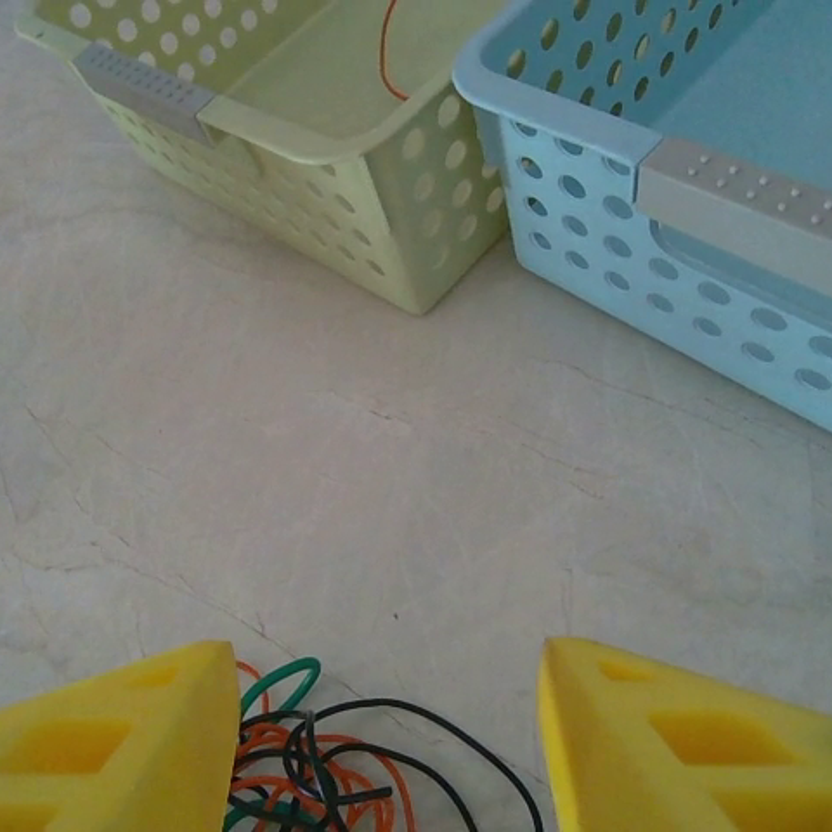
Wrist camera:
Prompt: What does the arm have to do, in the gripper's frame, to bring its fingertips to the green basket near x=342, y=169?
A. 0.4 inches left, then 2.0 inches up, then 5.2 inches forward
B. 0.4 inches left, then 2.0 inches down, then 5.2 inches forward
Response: A. 0.4 inches left, then 2.0 inches up, then 5.2 inches forward

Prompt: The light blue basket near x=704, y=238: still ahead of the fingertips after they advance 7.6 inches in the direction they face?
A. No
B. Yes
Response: A. No

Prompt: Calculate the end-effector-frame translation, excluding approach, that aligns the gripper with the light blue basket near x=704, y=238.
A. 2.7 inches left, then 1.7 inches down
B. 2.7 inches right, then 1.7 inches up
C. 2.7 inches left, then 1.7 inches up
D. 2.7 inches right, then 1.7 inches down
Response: B. 2.7 inches right, then 1.7 inches up

